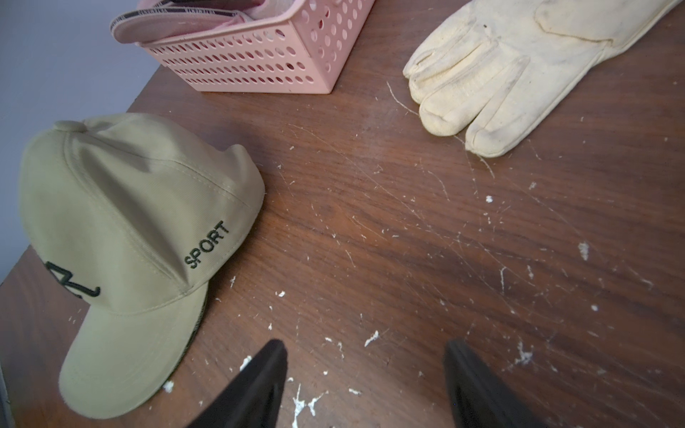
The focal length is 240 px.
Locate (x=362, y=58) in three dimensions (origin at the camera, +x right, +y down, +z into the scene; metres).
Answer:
(0.010, -0.171, 0.281)

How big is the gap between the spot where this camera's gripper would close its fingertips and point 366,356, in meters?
0.078

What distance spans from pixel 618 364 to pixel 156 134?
332mm

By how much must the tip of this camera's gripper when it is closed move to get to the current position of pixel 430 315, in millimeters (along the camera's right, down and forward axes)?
(50, 11, 63)

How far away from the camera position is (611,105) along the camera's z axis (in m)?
0.168

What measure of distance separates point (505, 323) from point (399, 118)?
0.581 ft

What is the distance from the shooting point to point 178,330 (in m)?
0.221

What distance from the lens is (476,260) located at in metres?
0.161

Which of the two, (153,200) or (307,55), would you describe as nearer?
(153,200)

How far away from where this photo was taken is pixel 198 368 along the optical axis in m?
0.204

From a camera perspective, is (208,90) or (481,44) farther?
(208,90)

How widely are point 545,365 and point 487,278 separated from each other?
49 mm

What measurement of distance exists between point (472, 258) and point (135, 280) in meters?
0.261

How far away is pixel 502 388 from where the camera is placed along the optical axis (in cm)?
6.2

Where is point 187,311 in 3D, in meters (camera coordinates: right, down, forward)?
(-0.152, 0.083, 0.218)

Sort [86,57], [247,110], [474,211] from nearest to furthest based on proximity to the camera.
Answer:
[474,211] < [247,110] < [86,57]

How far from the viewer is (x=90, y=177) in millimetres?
168

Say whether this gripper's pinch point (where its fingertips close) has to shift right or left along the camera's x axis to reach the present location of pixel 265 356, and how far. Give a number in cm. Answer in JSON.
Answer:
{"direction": "left", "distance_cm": 3.3}

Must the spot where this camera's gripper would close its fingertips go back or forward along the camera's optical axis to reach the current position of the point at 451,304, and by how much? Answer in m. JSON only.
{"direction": "forward", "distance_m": 0.062}

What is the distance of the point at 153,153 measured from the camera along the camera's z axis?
19.0 cm

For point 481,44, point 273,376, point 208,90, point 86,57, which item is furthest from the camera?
point 86,57

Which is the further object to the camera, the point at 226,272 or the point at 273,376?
the point at 226,272

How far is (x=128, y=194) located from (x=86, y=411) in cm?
20.5

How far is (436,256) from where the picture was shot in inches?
6.74

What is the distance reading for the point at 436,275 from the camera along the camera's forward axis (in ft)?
0.546

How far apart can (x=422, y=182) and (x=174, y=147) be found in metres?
0.202

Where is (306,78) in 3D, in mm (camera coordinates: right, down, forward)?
(-52, -140, 263)
